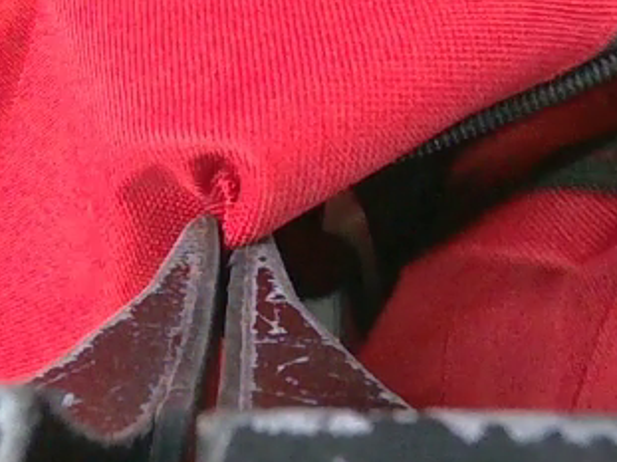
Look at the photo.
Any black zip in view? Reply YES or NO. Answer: YES
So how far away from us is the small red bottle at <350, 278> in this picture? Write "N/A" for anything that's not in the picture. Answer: N/A
